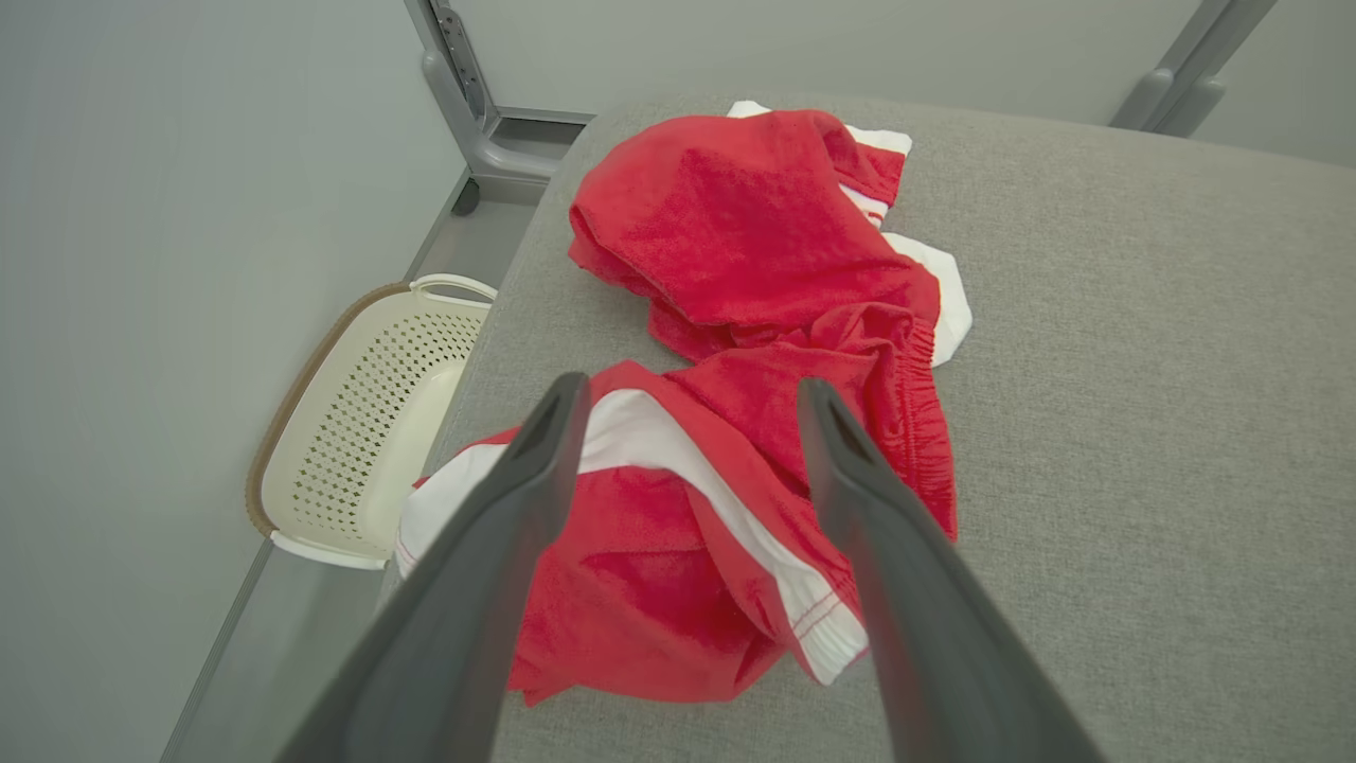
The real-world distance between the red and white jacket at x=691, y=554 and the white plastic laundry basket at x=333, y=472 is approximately 532mm.
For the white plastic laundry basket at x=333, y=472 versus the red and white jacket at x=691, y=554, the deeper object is the white plastic laundry basket.
